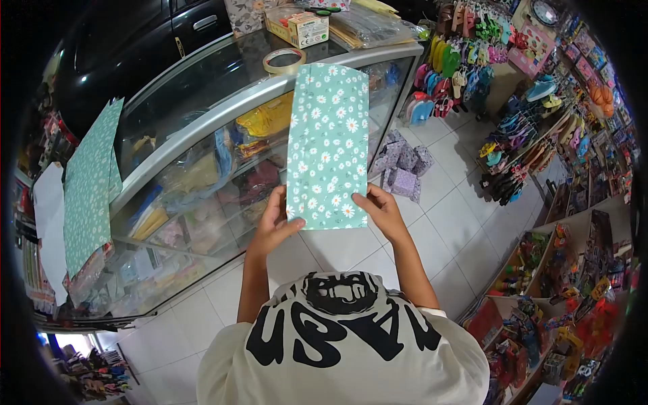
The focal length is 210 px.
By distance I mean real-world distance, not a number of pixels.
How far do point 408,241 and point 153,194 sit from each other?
584mm

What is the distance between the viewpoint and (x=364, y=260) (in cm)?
127.4

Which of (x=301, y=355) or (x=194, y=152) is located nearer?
(x=301, y=355)

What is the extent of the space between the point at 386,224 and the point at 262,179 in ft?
1.740

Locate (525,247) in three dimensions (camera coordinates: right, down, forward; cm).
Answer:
(158.5, 31.4, 108.6)

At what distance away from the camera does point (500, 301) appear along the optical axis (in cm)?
87.3

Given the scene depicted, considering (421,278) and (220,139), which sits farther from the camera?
(220,139)

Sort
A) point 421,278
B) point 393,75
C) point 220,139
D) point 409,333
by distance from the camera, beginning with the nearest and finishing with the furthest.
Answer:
point 409,333
point 421,278
point 220,139
point 393,75

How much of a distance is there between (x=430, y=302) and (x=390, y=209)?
20.2 centimetres

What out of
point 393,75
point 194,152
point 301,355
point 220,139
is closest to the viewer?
point 301,355

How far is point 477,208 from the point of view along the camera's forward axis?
4.521 ft

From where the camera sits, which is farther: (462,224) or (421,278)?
(462,224)

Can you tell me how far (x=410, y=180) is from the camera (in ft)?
4.383

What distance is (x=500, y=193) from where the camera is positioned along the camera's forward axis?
1138 millimetres

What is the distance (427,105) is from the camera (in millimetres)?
1257

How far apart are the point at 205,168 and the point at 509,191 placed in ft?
5.558

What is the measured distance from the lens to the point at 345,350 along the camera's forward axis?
0.181 m

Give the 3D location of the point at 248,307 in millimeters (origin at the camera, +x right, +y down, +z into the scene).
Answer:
(-145, 174, 320)

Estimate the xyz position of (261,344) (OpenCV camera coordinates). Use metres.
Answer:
(-0.076, 0.150, 0.186)

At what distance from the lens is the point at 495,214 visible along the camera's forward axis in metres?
1.321

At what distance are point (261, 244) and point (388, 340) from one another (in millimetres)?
232

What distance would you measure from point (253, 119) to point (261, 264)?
0.392m

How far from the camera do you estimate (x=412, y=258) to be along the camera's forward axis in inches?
13.42
